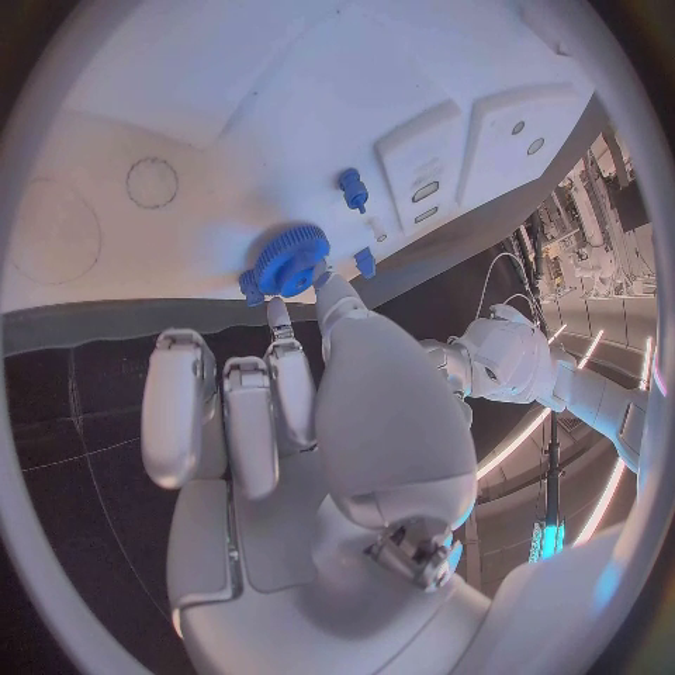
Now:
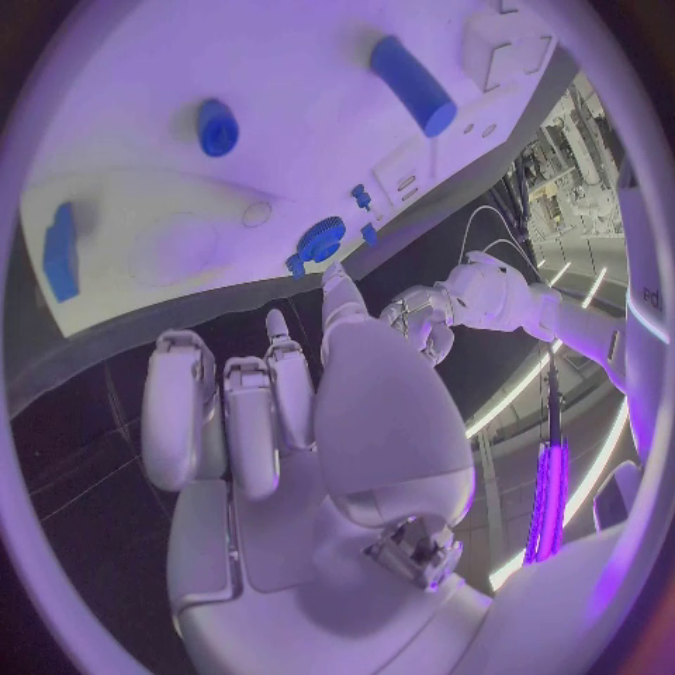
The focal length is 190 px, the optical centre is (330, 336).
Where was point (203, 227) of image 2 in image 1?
[73, 201]
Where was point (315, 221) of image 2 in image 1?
[278, 220]
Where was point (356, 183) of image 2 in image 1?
[346, 165]
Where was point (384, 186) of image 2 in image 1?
[392, 184]
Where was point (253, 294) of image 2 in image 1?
[206, 314]
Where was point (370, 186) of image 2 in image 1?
[370, 177]
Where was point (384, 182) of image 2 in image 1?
[393, 175]
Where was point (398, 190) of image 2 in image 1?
[412, 201]
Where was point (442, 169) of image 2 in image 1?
[472, 190]
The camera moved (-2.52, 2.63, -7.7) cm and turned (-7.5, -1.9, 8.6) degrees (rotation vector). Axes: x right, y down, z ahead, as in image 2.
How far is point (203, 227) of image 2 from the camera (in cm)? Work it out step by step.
Same point in image 1: (73, 201)
Lens distortion: too large to triangulate
Depth ≈ 9.8 cm
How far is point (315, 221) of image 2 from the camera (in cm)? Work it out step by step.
Same point in image 1: (278, 220)
Lens distortion: too large to triangulate
Depth ≈ 18.0 cm
